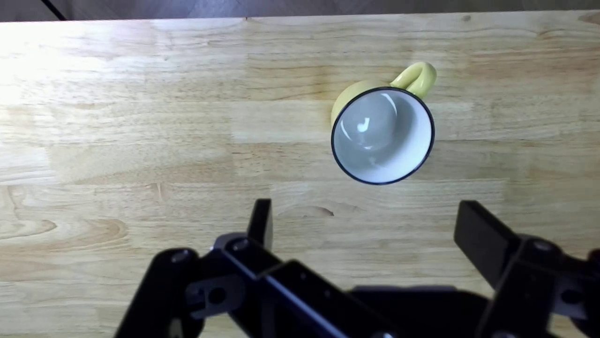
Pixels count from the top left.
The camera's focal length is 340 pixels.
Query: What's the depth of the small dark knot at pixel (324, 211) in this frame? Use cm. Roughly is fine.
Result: 45
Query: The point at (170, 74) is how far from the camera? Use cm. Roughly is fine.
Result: 38
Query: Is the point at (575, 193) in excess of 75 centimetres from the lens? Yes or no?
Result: No.
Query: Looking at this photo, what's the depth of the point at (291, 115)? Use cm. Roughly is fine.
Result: 40
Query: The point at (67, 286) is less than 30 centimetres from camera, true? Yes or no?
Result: No.
